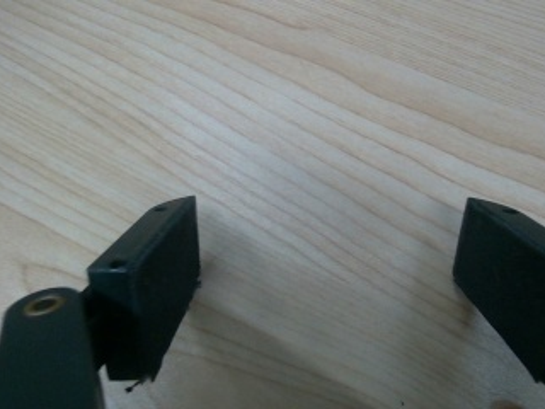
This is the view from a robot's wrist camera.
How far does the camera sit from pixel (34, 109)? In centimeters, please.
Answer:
Roughly 13.7 centimeters
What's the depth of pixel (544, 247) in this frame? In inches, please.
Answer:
Roughly 2.5 inches
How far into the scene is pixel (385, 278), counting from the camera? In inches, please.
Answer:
Roughly 4.0 inches
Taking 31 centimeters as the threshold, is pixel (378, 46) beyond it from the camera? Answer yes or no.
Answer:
No
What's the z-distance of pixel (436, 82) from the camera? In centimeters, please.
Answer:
Roughly 13.4 centimeters
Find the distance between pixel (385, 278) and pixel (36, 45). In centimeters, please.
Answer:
Roughly 16.1 centimeters
